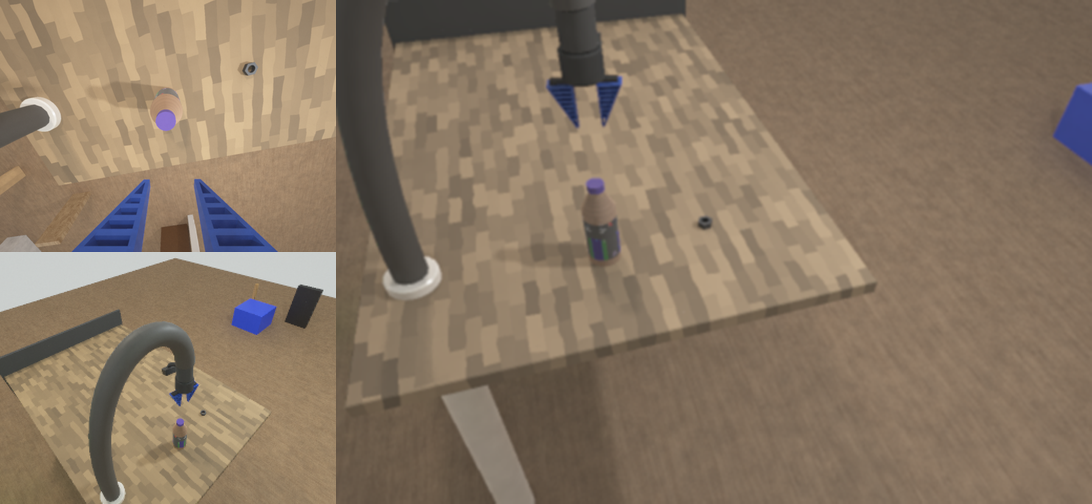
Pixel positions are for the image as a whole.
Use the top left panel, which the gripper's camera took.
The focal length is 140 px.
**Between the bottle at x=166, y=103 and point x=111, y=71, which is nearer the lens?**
bottle at x=166, y=103

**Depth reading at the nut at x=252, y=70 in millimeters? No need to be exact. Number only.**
329

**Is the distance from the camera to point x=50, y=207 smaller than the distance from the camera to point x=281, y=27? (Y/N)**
N

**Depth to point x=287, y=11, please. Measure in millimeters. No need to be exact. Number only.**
294

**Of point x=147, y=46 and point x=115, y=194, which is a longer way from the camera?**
point x=115, y=194

